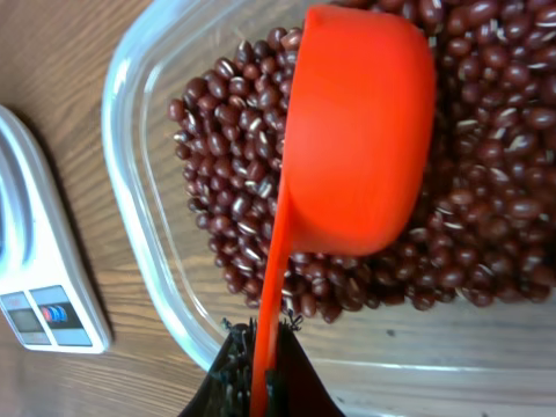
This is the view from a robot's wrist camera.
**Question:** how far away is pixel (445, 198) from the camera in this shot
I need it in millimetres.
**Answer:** It's about 110 millimetres away.

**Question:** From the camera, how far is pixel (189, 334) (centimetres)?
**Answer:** 12.4 centimetres.

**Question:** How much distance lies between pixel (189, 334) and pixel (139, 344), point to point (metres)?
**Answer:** Straight line: 0.180 metres.

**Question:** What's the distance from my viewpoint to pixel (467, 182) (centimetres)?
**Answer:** The camera is 10.9 centimetres from pixel (467, 182).

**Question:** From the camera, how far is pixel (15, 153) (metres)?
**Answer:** That's 0.265 metres.

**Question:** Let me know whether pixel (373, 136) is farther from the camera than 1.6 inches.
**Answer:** yes

